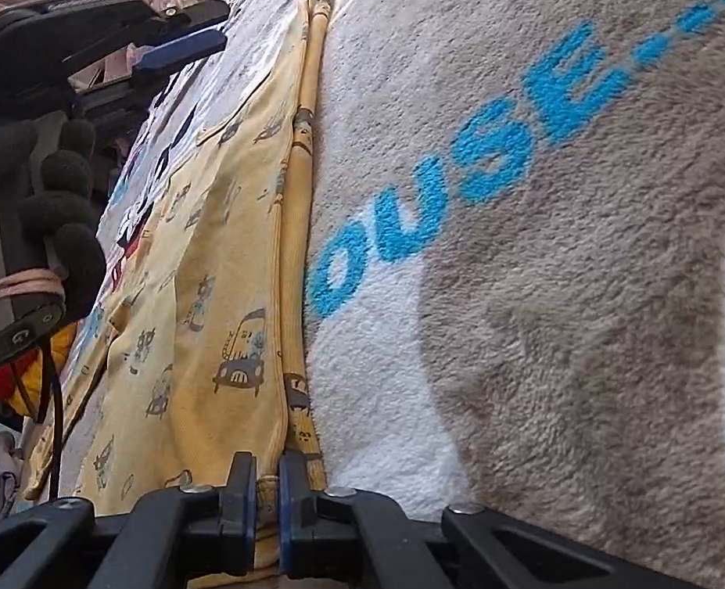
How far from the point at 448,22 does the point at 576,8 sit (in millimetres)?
63

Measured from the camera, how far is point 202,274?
260mm

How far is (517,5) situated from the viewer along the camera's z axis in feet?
0.493

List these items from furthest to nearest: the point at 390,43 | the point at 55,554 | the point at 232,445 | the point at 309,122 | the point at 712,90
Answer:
the point at 309,122 > the point at 390,43 > the point at 232,445 > the point at 712,90 > the point at 55,554

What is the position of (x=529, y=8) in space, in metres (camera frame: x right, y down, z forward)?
(0.049, -0.079, 0.144)

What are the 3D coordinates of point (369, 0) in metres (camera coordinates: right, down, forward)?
(0.008, -0.148, 0.268)

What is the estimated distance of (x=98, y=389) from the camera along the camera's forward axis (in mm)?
392

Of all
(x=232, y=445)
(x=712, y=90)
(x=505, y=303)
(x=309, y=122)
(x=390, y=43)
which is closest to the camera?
(x=712, y=90)

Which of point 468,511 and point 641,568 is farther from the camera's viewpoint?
point 468,511

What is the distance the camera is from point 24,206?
208 millimetres

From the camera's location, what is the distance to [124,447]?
276mm

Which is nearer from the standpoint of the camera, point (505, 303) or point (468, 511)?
point (468, 511)

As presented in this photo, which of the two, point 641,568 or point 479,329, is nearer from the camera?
point 641,568

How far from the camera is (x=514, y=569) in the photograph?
0.067m

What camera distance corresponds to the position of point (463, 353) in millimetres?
121

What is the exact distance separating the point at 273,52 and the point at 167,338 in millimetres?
235

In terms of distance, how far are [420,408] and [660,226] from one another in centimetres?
6.3

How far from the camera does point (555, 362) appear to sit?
10.0cm

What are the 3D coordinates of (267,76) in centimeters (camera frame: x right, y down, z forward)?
(-5.9, -14.5, 36.3)

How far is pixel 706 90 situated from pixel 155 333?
288 mm

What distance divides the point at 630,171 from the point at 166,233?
0.343m

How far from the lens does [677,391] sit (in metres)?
0.078
